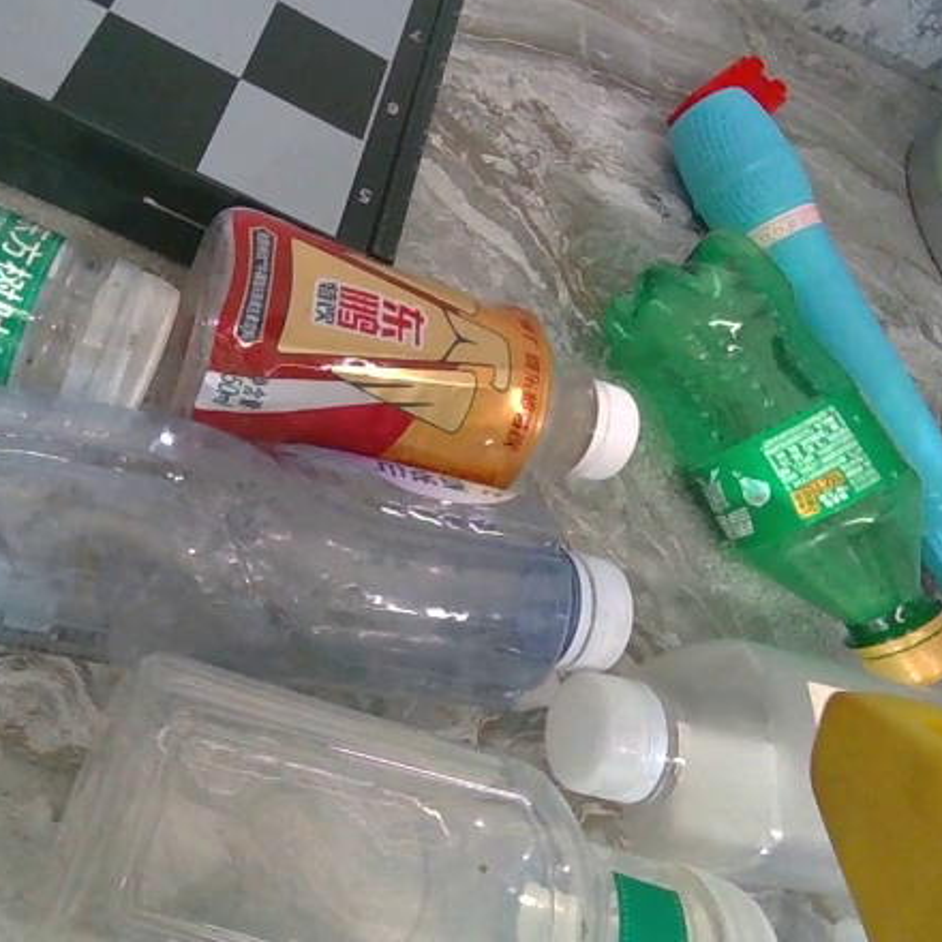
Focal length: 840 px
Q1. Okay, so there's the red cap at (754, 65). Is the green bottle closer to the camera than that, or farther?
Options: closer | farther
A1. closer

Q2. Check this for me: is the green bottle narrower than 3 centimetres?
Options: No | Yes
A2. No

Q3. To land on the green bottle, should the red cap at (754, 65) move up or down on screen?
Options: down | up
A3. down

Q4. If the camera stays put, does the red cap at (754, 65) need to go right or left to end up horizontally centred?
Options: right | left
A4. left

Q5. Which horizontal direction must the green bottle itself travel to be centred in the picture?
Options: right | left
A5. left

